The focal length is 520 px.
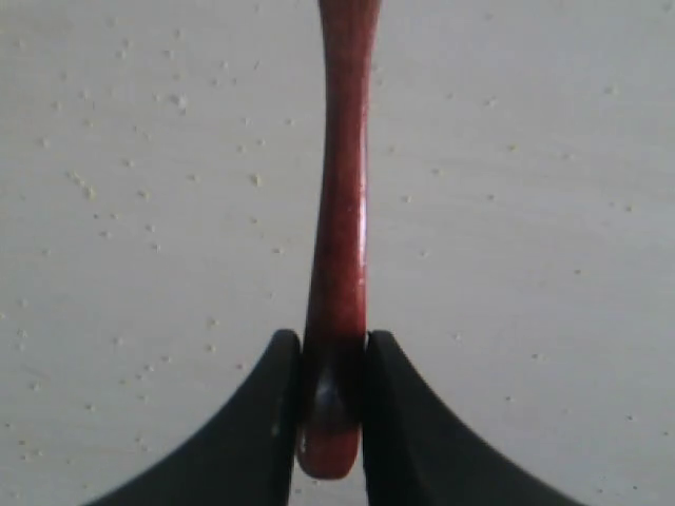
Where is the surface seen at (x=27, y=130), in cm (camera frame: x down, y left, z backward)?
(-3.8, 11.7, -19.9)

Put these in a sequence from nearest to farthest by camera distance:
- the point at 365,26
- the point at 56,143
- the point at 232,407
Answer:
the point at 232,407 < the point at 365,26 < the point at 56,143

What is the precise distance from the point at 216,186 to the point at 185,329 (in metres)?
0.060

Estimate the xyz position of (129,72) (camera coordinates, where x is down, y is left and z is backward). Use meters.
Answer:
(-0.061, 0.079, -0.200)

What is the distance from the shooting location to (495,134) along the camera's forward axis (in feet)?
0.696

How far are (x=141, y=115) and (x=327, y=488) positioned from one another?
173 mm

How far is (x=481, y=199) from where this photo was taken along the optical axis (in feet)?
0.703

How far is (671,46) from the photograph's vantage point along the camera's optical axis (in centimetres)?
21.4

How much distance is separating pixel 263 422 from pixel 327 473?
38 mm

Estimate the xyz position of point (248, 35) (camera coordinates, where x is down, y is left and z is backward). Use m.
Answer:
(-0.076, 0.034, -0.202)

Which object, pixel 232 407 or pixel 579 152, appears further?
pixel 579 152

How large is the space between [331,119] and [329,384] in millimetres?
56

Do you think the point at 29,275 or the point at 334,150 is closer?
the point at 334,150

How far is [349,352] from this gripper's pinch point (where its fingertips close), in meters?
0.014

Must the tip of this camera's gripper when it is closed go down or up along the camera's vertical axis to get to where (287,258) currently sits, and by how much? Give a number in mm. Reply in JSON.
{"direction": "up", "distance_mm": 21}

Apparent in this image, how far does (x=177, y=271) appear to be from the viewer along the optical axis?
0.684ft

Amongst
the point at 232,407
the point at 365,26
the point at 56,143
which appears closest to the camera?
the point at 232,407

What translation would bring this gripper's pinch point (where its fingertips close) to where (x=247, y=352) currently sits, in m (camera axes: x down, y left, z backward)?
(0.018, 0.036, -0.094)

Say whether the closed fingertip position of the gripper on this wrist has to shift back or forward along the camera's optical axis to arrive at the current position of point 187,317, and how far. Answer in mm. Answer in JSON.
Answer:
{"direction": "forward", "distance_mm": 91}

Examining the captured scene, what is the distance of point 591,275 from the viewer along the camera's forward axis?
0.221 meters

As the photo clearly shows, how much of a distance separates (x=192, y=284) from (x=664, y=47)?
0.704 feet

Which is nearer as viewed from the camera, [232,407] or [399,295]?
[232,407]

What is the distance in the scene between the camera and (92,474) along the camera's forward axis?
0.709 ft

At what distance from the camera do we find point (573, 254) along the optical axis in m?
0.219

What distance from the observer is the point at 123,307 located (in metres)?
0.209

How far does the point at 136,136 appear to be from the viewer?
0.664ft

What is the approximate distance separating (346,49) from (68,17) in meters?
0.141
